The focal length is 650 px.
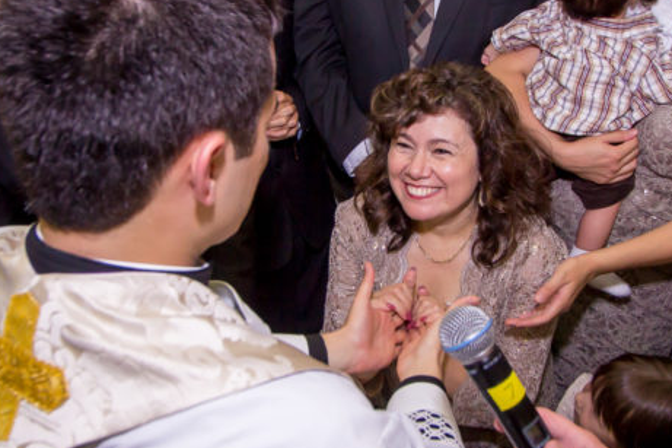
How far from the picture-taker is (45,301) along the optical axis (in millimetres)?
922

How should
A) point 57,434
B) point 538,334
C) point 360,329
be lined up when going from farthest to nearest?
point 538,334, point 360,329, point 57,434

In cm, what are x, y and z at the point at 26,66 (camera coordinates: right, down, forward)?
(-41, -22, 92)

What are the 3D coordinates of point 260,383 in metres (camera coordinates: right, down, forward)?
(-0.09, 0.21, 0.88)

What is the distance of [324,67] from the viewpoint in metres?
2.42

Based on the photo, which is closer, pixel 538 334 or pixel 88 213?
pixel 88 213

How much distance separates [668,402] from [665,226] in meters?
0.48

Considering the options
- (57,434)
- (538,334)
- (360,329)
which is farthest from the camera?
(538,334)

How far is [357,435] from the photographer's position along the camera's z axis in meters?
0.89

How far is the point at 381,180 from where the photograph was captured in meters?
2.05

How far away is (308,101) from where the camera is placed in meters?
2.43

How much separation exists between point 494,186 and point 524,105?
14.7 inches

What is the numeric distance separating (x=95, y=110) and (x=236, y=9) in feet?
0.83

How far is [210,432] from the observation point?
34.1 inches

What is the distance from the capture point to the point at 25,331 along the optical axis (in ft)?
3.05

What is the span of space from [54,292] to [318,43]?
1.73 metres

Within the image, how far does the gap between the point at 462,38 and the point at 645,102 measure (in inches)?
26.6

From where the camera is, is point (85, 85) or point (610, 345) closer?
point (85, 85)

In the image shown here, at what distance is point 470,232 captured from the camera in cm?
201

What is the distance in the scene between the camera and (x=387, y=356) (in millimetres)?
1656

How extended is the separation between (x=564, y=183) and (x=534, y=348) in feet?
1.98

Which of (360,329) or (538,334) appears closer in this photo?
(360,329)

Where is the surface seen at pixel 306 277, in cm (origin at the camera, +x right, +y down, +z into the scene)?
(-10, 22, 272)
